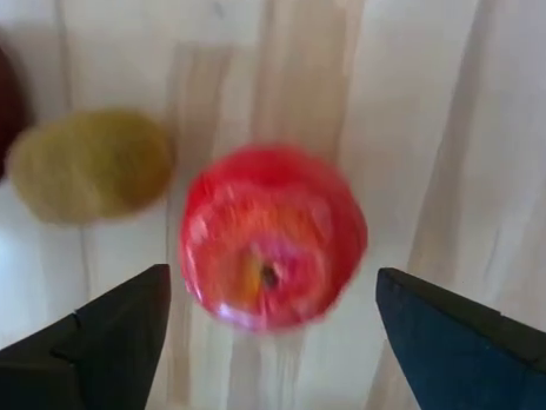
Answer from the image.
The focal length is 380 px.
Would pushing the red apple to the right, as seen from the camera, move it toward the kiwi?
no
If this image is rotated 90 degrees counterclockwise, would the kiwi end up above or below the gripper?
below
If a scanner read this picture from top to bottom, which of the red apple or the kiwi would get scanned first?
the kiwi
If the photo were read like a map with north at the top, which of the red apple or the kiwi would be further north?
the kiwi
